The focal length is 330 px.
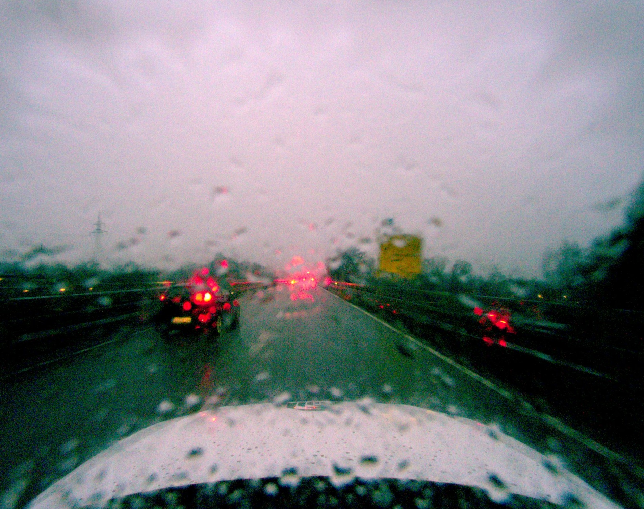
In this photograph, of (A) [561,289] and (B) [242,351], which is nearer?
(B) [242,351]

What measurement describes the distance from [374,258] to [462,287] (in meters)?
5.06

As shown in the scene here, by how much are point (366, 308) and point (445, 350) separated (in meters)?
9.13

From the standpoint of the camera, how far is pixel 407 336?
8.50m

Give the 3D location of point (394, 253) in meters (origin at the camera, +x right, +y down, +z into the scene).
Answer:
(4.22, -0.02, 19.26)

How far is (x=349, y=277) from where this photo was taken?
63.9 ft

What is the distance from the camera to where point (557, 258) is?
80.4 feet

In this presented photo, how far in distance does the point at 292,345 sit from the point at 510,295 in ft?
14.5

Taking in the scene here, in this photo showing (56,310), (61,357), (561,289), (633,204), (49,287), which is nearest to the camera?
(61,357)

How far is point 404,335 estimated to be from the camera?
27.9 feet

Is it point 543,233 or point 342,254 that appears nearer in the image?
point 342,254

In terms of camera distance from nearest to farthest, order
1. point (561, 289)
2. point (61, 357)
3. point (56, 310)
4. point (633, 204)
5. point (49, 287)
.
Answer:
1. point (61, 357)
2. point (56, 310)
3. point (49, 287)
4. point (561, 289)
5. point (633, 204)

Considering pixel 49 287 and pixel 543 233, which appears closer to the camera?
pixel 49 287

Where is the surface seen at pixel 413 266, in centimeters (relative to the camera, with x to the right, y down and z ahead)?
(531, 68, 1919)

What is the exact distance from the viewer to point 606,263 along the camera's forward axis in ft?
75.8

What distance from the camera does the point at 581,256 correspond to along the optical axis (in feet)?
78.2

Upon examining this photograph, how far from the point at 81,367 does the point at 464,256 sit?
703 inches

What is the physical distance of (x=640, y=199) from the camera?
120ft

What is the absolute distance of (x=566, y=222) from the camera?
24203mm

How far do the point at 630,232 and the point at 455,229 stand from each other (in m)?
37.0

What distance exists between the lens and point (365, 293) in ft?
63.2

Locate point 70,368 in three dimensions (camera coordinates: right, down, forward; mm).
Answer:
(-4307, 1929, 5320)

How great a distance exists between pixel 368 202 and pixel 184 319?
1431 cm
